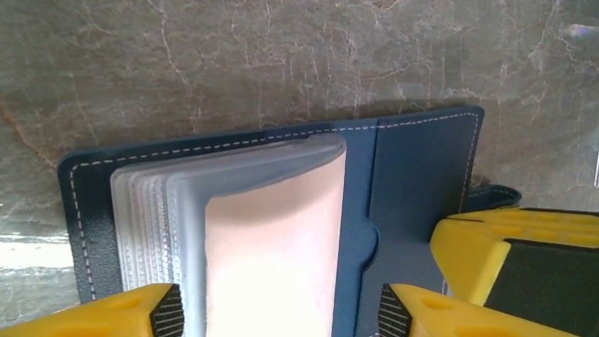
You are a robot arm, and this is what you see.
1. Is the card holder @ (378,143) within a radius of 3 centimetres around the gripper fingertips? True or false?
False
